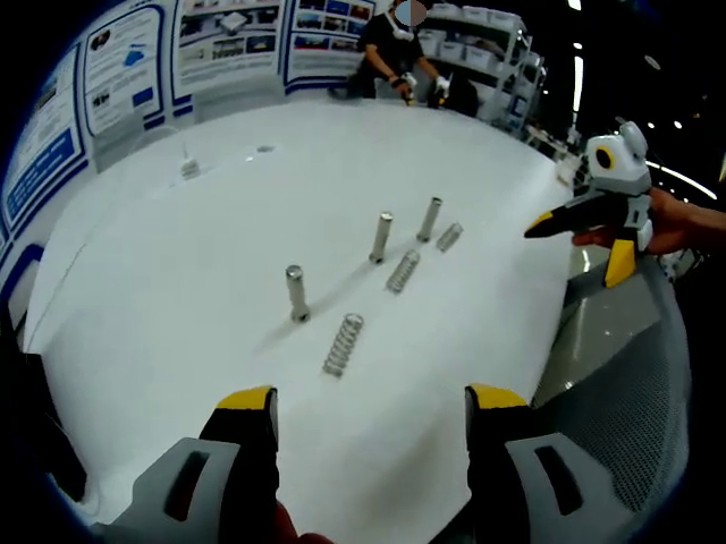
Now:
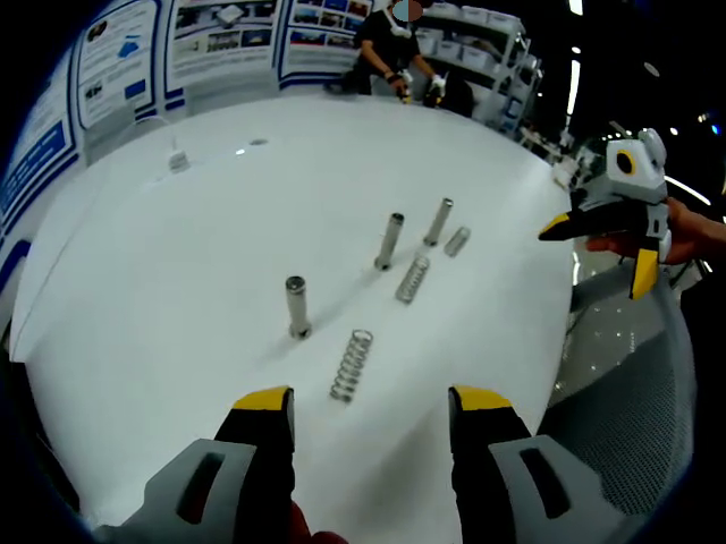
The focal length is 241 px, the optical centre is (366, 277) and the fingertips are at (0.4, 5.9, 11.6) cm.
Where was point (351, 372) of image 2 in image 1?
[343, 351]
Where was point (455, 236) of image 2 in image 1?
[447, 232]
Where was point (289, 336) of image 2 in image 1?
[290, 320]
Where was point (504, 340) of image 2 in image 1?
[492, 330]
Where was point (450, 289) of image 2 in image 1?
[440, 281]
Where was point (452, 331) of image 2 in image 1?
[440, 319]
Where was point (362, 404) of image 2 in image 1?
[352, 380]
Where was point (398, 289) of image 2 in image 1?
[389, 280]
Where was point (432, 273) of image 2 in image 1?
[423, 266]
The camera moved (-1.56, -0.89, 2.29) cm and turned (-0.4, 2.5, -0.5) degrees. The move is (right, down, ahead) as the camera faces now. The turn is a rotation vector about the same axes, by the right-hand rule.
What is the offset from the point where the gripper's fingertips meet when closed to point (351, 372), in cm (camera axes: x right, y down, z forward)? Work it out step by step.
In image 1: (343, 351)
Lens distortion: too large to triangulate
Estimated depth ≈ 15.9 cm
Right of the camera ≈ -1.0 cm
Down from the camera ≈ 6.7 cm
From the fingertips = (right, down, depth) − fingertips = (-1.0, 6.7, 15.9) − (0.4, 5.9, 11.6) = (-1.4, 0.8, 4.3) cm
Between the fingers? no
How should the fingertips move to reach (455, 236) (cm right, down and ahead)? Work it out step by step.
In image 1: (447, 232)
Lens distortion: small
With the camera's turn undone = (447, 232) rotated by (0.4, -2.5, 0.5) degrees = (436, 232)
Disparity in x = 436 − 455 = -19 px
Pixels from centre = 436 − 366 = 70 px
Depth = (focal length × move right − pixels from centre × move ahead) / disparity = (241 × (-1.56) − 70 × 2.29) / (-19) = (-375.96 − 160.3) / (-19) = -536.26 / (-19) = 28.2 cm
Right of the camera ≈ 11.0 cm
Down from the camera ≈ -5.2 cm
From the fingertips = (right, down, depth) − fingertips = (11.0, -5.2, 28.2) − (0.4, 5.9, 11.6) = (10.6, -11.1, 16.6) cm
Between the fingers? no
